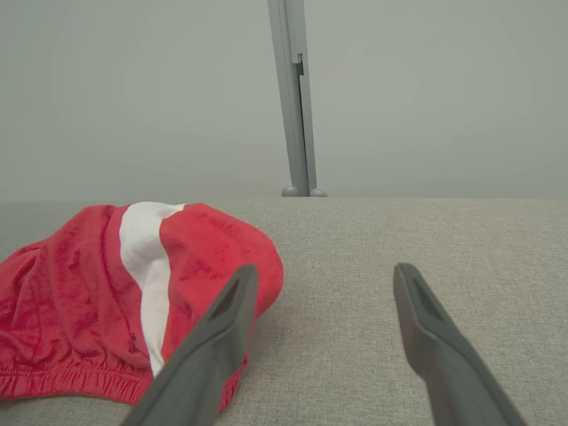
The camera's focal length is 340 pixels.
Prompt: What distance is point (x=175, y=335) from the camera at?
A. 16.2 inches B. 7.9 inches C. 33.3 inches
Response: B

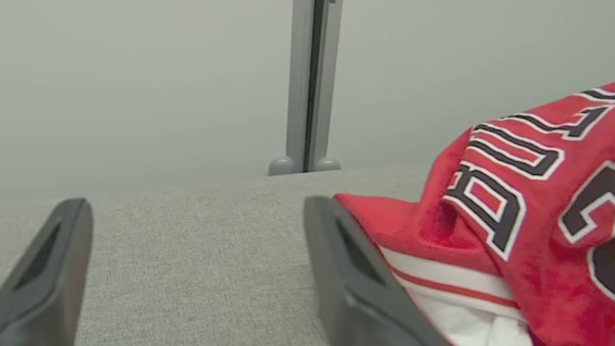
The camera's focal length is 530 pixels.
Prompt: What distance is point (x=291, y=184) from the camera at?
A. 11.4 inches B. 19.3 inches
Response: B

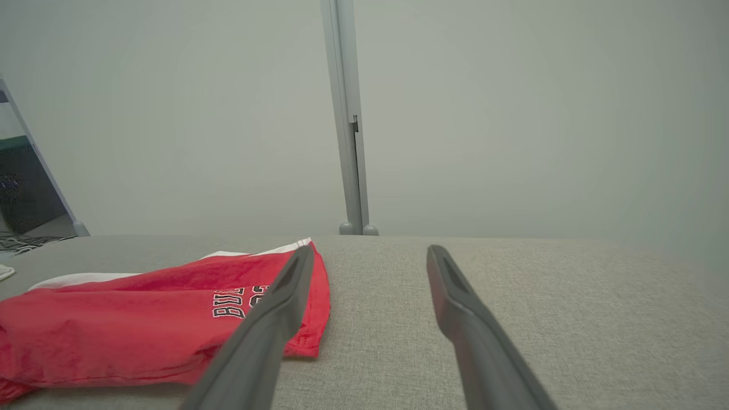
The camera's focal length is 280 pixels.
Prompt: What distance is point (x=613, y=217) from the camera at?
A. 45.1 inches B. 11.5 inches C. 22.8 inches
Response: C

